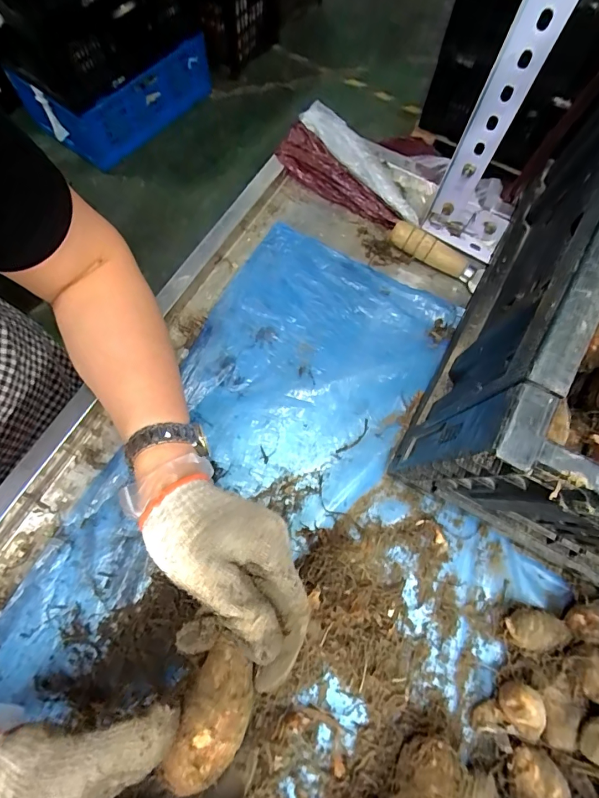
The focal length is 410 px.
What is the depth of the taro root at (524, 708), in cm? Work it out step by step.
Endpoints: (502, 684), (543, 732)
Real size ≈ 4.7 cm
Apparent size = √((543 − 502)² + (732 − 684)²) = 63 px
Distance = focal length × real size ÷ apparent size = 410 × 4.7 ÷ 63 = 30.6 cm
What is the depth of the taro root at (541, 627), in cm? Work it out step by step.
Endpoints: (504, 621), (571, 637)
Real size ≈ 5.5 cm
Apparent size = √((571 − 504)² + (637 − 621)²) = 69 px
Distance = focal length × real size ÷ apparent size = 410 × 5.5 ÷ 69 = 32.7 cm
